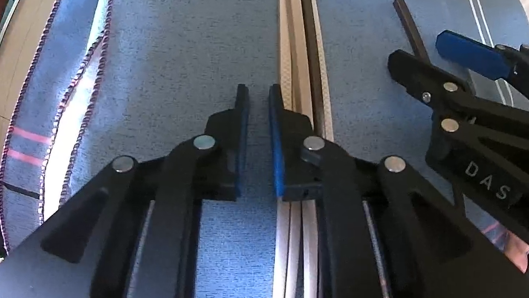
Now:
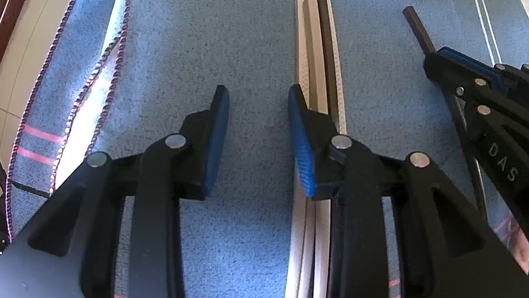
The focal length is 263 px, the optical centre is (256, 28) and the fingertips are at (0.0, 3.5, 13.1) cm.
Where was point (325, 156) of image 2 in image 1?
[297, 157]
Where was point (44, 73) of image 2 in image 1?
[32, 75]
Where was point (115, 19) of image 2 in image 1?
[98, 19]
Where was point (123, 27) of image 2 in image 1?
[106, 26]
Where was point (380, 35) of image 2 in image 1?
[366, 28]
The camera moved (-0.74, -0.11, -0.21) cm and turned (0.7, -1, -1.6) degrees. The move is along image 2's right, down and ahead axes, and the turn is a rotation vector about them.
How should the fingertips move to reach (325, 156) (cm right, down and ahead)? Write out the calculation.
Match in image 1: (297, 157)
Lens distortion: too large to triangulate
Depth ≈ 7.5 cm
Right of the camera ≈ 2.2 cm
Down from the camera ≈ 4.1 cm
From the fingertips = (right, down, depth) − fingertips = (2.2, 4.1, 7.5) − (0.0, 3.5, 13.1) = (2.2, 0.6, -5.6) cm
Between the fingers? no
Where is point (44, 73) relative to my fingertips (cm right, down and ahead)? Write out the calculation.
Match in image 1: (32, 75)
Lens distortion: too large to triangulate
Depth ≈ 11.1 cm
Right of the camera ≈ -11.9 cm
Down from the camera ≈ 2.6 cm
From the fingertips = (right, down, depth) − fingertips = (-11.9, 2.6, 11.1) − (0.0, 3.5, 13.1) = (-11.9, -0.9, -2.0) cm
Between the fingers? no
